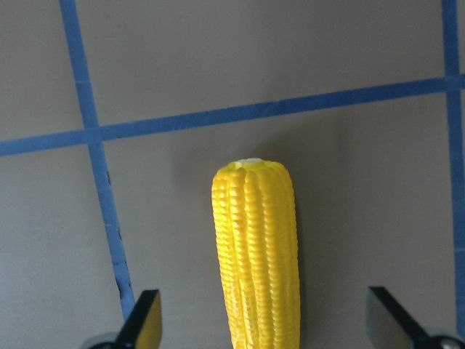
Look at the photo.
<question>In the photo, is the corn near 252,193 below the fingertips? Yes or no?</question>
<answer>no</answer>
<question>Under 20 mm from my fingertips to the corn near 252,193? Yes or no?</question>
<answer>no</answer>
